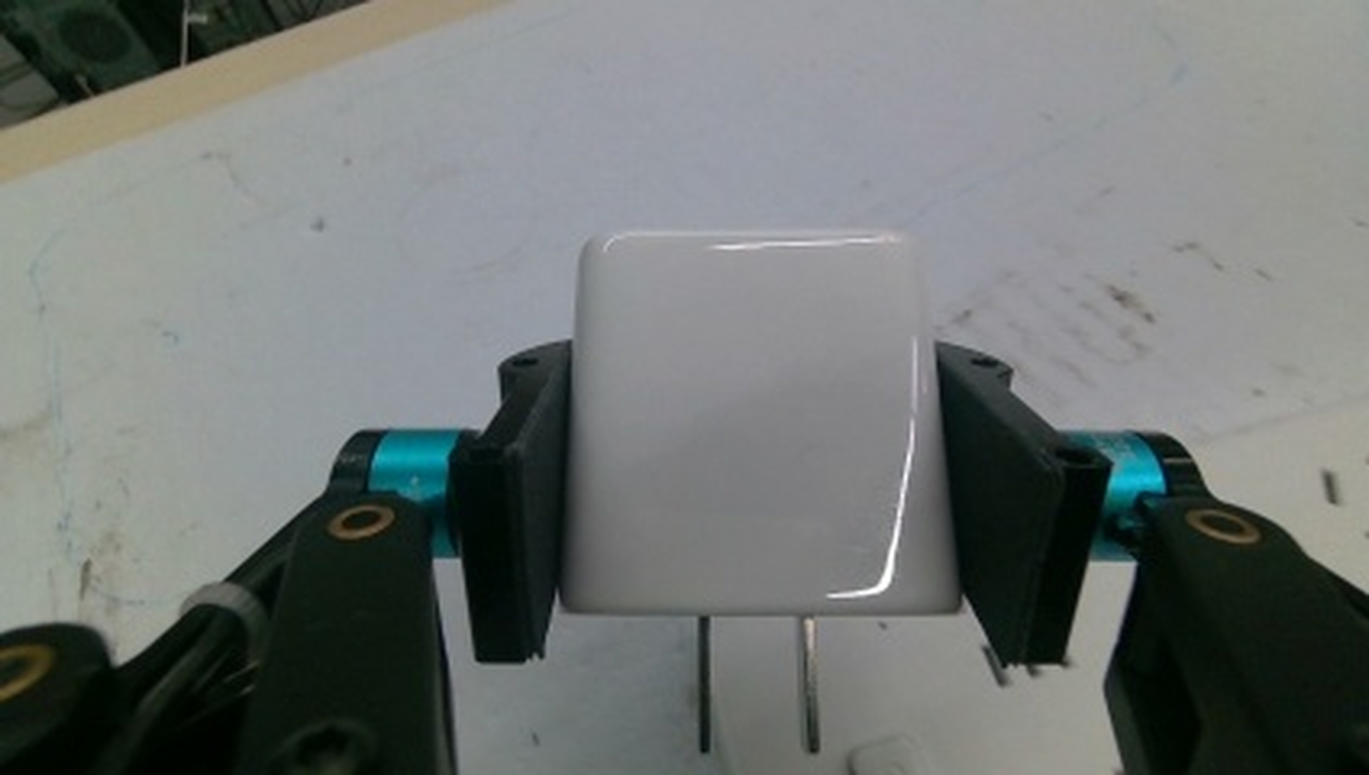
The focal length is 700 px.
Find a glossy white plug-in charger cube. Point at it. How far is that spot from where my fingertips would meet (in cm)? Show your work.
Where the fingertips would meet: pixel (747, 400), depth: about 11.2 cm
Glossy white plug-in charger cube: pixel (757, 460), depth: about 7.5 cm
Ahead = object depth - fingertip depth = 7.5 - 11.2 = -3.7 cm
Right of the fingertips: about -0.2 cm
Down from the fingertips: about 0.6 cm
Straight-line distance = sqrt(ahead^2 + right^2 + down^2) = sqrt((-3.7)^2 + (-0.2)^2 + 0.6^2) = 3.8 cm
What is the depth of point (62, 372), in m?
0.22
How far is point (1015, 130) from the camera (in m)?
0.25
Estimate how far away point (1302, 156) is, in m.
0.24
